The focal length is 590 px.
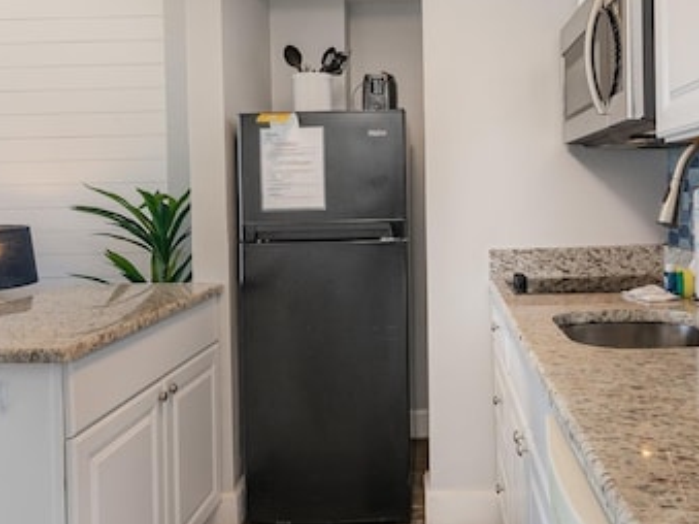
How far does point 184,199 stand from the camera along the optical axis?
102 inches

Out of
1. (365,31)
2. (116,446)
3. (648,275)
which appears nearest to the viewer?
(116,446)

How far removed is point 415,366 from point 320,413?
89cm

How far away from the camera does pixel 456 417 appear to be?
2353 mm

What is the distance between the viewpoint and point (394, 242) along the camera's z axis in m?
2.26

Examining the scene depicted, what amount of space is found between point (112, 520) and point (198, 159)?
1274mm

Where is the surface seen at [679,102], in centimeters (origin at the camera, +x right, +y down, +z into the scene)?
(73, -35, 119)

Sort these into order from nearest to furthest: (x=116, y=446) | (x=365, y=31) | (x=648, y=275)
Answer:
(x=116, y=446) < (x=648, y=275) < (x=365, y=31)

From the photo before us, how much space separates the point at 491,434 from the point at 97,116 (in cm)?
244

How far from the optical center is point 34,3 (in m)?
3.08

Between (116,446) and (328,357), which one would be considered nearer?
(116,446)

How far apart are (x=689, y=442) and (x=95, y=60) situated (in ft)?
10.3

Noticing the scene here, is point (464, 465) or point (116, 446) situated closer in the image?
point (116, 446)

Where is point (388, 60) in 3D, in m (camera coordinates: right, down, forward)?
(0.22, -1.06, 2.99)

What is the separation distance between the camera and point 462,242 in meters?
2.28

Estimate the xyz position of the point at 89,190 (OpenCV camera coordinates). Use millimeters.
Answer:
(-1285, -376, 3127)

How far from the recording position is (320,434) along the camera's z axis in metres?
2.39

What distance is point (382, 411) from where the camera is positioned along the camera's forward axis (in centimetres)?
234

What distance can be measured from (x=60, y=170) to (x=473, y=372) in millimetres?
2302

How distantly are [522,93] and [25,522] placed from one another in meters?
2.01

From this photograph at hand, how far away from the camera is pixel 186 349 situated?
218 centimetres

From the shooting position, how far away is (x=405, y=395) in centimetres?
232

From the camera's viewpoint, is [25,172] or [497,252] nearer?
[497,252]
